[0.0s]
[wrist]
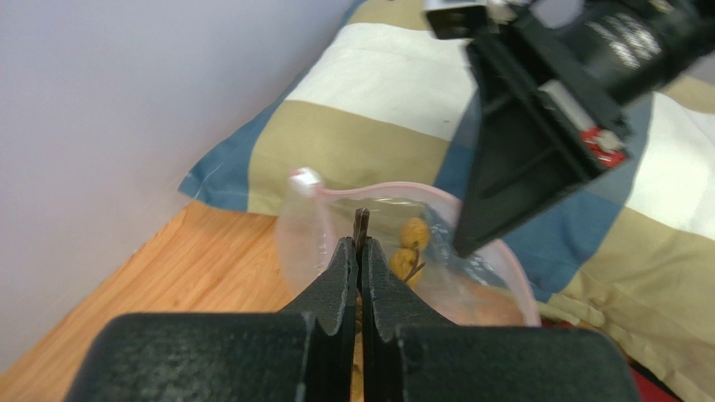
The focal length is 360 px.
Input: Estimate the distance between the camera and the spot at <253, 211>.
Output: 0.412 meters.
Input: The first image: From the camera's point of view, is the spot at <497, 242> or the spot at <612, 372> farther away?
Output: The spot at <497, 242>.
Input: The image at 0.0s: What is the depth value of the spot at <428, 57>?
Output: 0.397 meters.
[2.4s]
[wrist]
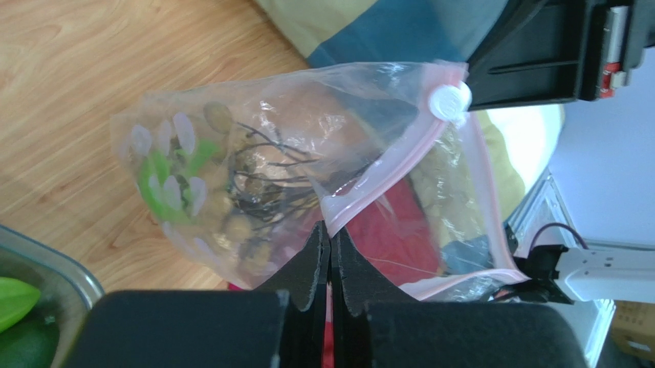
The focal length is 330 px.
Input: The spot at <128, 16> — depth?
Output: 0.327 meters.
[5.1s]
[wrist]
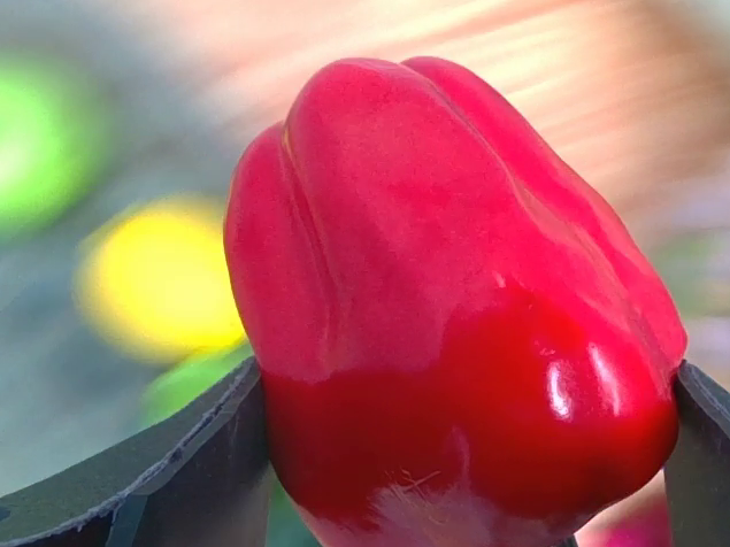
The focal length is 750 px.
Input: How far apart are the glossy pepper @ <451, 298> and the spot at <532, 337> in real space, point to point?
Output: 0.013 meters.
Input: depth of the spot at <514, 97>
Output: 0.483 meters.
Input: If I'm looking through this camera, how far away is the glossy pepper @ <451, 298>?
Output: 0.109 meters.
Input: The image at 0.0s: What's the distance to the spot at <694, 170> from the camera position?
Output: 0.323 meters.
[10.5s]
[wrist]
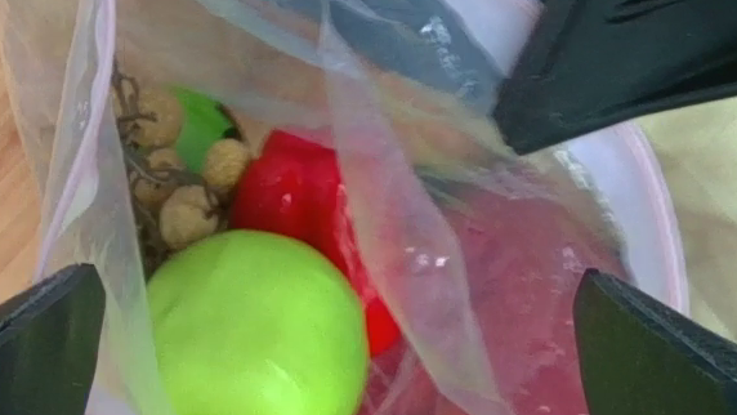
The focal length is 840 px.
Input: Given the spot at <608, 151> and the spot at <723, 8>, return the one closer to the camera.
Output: The spot at <723, 8>.
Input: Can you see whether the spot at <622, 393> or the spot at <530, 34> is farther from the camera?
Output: The spot at <530, 34>.
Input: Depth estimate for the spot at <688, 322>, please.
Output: 0.118 meters.
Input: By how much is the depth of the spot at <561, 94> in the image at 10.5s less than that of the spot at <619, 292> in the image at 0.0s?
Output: 0.162 meters.
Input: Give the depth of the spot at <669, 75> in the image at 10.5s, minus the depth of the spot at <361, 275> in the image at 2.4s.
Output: 0.086 meters.
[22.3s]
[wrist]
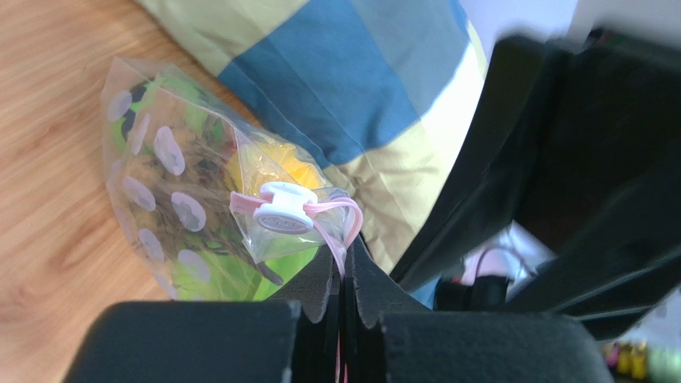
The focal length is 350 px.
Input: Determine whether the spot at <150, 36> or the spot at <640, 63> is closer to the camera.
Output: The spot at <640, 63>.
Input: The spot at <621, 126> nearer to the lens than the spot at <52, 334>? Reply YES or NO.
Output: YES.
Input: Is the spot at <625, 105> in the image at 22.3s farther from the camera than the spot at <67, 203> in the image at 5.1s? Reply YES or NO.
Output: NO.
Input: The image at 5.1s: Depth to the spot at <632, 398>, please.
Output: 0.106 meters.
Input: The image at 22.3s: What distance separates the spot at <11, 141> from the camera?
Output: 0.257 meters.
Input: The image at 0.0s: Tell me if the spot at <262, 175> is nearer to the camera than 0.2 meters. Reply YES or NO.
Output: NO.
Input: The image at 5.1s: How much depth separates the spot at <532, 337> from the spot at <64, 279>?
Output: 0.325 meters.
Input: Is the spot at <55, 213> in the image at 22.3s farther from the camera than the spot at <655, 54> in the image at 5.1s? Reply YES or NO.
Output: NO.
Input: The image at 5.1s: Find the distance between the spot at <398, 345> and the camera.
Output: 0.111 meters.
